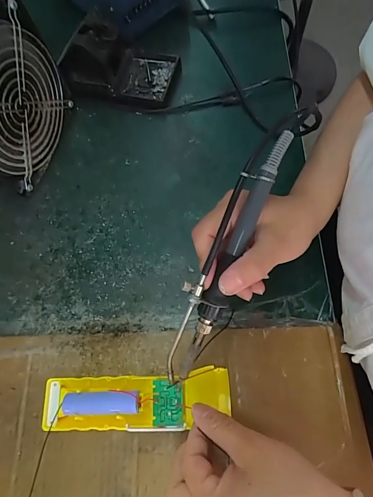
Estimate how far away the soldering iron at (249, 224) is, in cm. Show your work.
Opposite edges: (310, 105), (168, 381)
True size parallel to the image plane ≈ 22.6 cm
Size in pixels = √((310 - 168)² + (381 - 105)²) = 310 px
Focal length ≈ 330 px
Distance from the camera = focal length · true size / size in pixels = 330 · 22.6 / 310 = 24.1 cm
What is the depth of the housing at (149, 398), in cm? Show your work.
Opposite edges: (42, 410), (230, 395)
True size parallel to the image plane ≈ 15.9 cm
Size in pixels = √((230 - 42)² + (410 - 395)²) = 189 px
Distance from the camera = focal length · true size / size in pixels = 330 · 15.9 / 189 = 27.8 cm
